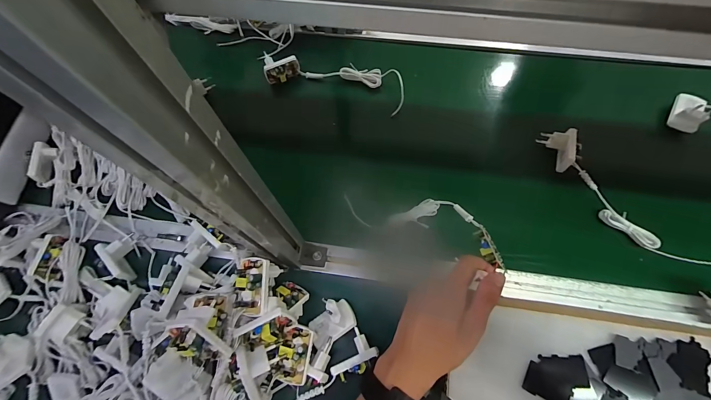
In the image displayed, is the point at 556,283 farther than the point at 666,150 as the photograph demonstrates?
No

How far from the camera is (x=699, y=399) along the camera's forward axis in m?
0.354

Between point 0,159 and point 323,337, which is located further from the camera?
point 0,159

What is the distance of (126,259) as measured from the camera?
44.7 cm

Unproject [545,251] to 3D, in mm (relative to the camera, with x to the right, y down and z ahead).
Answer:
(433, 116, 706)

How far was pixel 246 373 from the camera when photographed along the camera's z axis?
1.004ft

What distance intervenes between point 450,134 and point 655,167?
14.95 inches

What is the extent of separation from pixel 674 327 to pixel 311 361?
449 millimetres

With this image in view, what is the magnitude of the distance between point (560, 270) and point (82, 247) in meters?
0.879

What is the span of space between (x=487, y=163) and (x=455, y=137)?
105 millimetres

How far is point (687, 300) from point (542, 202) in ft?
1.078

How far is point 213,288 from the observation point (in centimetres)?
39.4

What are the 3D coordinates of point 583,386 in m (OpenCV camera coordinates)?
(0.267, 0.219, 0.363)

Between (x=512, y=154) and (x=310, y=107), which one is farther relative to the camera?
(x=512, y=154)

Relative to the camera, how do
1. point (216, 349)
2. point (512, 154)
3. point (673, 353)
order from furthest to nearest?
point (512, 154) > point (673, 353) > point (216, 349)

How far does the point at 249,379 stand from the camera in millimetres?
310

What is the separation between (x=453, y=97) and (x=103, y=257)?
72.3 cm

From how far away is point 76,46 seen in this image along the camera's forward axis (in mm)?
96

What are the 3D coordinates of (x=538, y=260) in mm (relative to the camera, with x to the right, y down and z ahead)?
(421, 140, 713)

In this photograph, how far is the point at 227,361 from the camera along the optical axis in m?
0.322

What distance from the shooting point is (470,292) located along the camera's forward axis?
33.1 centimetres

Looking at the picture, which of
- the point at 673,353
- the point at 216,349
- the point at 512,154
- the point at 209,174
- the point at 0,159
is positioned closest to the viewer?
the point at 209,174

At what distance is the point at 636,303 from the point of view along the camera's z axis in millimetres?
414
